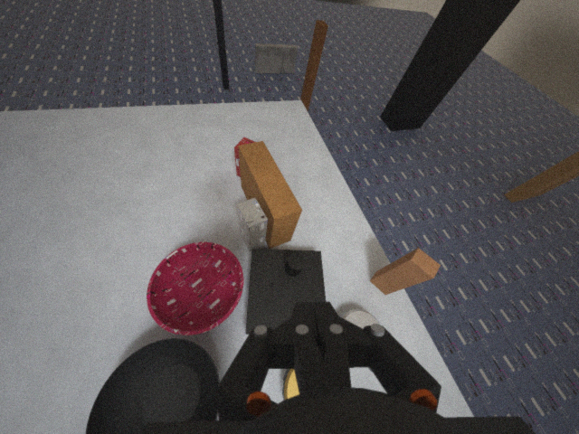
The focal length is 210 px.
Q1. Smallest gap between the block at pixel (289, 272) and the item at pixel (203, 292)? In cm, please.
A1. 1.1 cm

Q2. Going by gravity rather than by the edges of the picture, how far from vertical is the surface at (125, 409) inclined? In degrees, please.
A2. 45°

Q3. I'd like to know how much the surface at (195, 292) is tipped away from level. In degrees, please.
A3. 0°

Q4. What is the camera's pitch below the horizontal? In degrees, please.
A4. 58°

